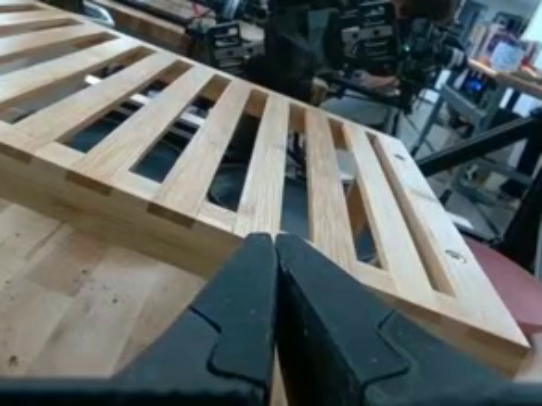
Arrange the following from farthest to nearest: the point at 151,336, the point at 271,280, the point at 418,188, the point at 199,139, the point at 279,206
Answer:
1. the point at 151,336
2. the point at 418,188
3. the point at 199,139
4. the point at 279,206
5. the point at 271,280

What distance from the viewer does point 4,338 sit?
34.9 cm

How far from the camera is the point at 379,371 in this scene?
63mm

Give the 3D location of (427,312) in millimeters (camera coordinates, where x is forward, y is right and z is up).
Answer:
(196, 49, -34)

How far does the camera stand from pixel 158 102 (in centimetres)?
28.1

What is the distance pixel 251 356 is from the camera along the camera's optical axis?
64mm

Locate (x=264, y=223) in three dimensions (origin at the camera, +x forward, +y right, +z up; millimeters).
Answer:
(201, -3, -6)

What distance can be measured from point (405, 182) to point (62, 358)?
222 mm

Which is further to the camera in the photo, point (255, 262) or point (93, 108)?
point (93, 108)

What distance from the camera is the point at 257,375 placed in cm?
6.0

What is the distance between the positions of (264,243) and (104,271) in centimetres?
37.9

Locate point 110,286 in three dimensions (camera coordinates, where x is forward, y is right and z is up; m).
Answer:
(0.440, -0.119, -0.061)

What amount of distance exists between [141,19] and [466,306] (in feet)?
5.53

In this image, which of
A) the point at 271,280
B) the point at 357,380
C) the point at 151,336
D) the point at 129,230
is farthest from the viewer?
the point at 151,336

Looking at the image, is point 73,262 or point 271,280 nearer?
point 271,280

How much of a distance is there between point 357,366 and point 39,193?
14.5 cm

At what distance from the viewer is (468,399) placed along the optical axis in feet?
0.14

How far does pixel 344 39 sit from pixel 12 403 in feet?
1.91

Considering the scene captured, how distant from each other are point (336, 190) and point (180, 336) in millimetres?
209

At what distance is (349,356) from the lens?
6.6cm

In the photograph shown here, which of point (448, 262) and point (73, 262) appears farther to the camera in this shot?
point (73, 262)

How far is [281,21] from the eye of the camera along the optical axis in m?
0.57

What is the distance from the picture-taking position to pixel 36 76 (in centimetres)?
24.7
